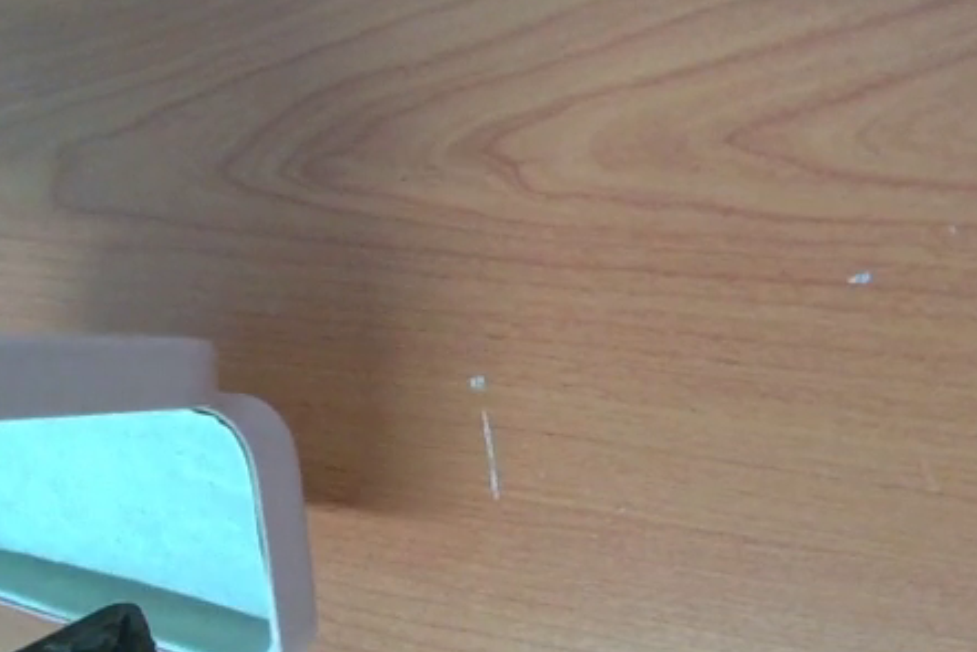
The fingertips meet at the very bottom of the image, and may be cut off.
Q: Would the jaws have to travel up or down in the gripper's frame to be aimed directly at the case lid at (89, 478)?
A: down
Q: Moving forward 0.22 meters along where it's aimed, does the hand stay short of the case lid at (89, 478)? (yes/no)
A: No.
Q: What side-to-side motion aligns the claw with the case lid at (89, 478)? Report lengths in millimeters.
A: left by 138
